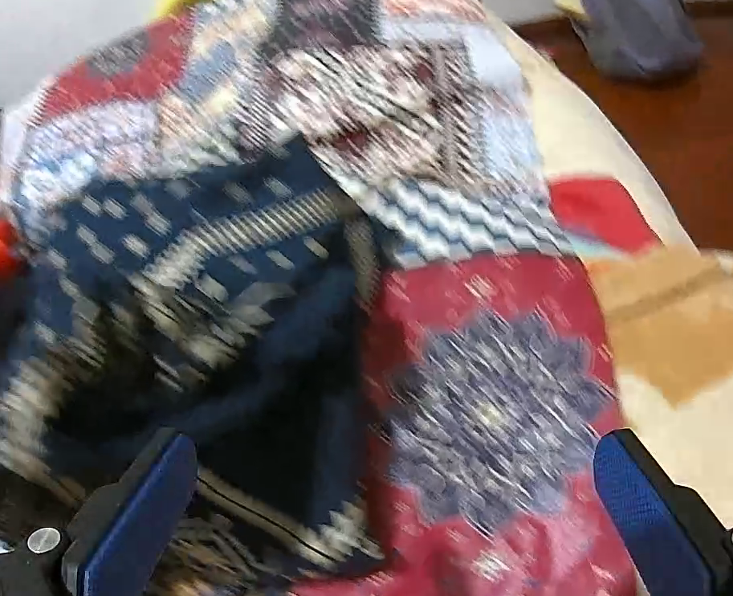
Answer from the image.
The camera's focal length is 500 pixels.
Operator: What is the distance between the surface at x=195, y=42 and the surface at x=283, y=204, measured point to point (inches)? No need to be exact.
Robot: 20
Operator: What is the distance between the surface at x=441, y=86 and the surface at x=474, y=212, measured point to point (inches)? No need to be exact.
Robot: 7
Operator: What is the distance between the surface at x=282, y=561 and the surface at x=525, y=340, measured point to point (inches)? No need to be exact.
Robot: 6
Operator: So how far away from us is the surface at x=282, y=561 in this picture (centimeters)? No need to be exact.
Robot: 20
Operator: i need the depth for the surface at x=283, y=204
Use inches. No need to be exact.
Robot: 11
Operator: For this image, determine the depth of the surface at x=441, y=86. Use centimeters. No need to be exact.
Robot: 42
